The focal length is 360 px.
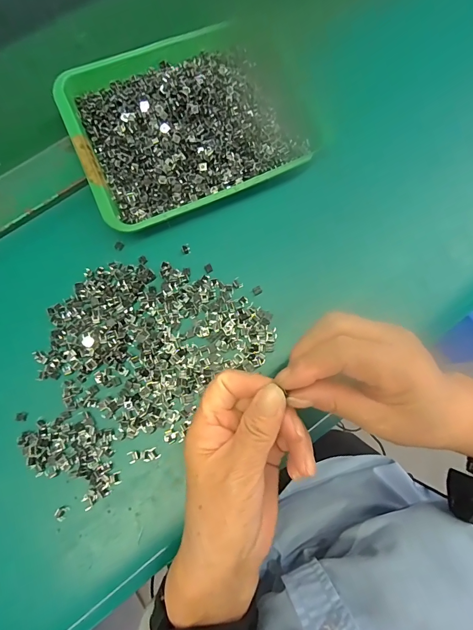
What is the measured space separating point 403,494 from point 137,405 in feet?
0.98

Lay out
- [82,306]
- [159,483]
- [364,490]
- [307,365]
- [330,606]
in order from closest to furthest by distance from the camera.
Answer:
[307,365] → [330,606] → [159,483] → [82,306] → [364,490]

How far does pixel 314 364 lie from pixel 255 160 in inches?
8.36

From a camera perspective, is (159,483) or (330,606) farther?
(159,483)

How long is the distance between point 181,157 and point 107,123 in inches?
3.00

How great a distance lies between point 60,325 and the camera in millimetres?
298

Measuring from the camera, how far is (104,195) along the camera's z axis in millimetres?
308

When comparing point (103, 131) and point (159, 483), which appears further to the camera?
point (103, 131)

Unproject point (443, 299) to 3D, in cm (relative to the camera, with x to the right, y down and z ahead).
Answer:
(17.7, -1.3, 30.8)

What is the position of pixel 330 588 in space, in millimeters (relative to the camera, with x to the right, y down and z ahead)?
(62, 180, 237)

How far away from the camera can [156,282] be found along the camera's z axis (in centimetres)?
31.2

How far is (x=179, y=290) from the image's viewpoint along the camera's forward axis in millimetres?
304

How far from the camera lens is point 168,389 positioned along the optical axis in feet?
0.93

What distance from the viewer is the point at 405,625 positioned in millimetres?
194

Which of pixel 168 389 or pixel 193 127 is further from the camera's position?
pixel 193 127

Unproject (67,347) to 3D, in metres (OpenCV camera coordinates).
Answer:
(-0.138, 0.027, 0.293)

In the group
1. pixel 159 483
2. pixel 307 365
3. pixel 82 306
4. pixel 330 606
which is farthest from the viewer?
pixel 82 306

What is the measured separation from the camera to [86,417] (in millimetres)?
279

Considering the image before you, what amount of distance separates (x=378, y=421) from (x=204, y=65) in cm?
34.7

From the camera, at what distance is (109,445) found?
0.27m

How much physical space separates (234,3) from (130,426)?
135.3cm

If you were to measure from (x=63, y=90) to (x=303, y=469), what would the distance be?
0.37 metres

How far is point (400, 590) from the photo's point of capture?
8.40 inches
